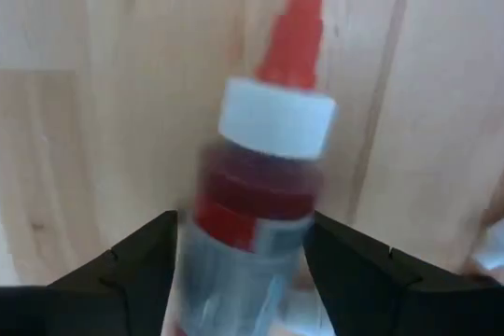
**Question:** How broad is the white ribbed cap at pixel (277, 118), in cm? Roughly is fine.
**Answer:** About 2 cm.

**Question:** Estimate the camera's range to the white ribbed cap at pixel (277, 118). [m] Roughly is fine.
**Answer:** About 0.08 m.

